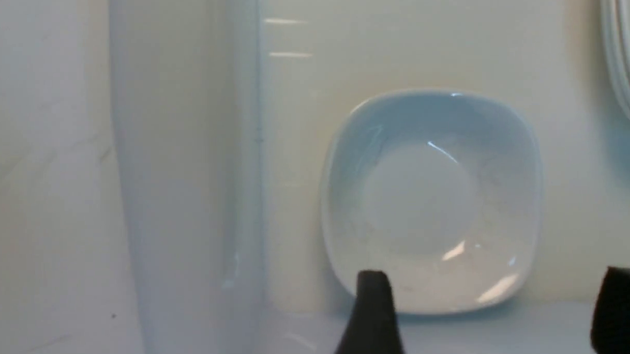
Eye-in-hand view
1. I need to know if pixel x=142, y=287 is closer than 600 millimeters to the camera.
yes
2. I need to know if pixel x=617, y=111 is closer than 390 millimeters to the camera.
yes
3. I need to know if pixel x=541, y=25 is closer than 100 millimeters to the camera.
no
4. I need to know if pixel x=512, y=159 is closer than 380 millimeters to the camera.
yes
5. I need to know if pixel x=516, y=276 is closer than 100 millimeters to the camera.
no
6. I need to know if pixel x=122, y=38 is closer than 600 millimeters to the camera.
yes
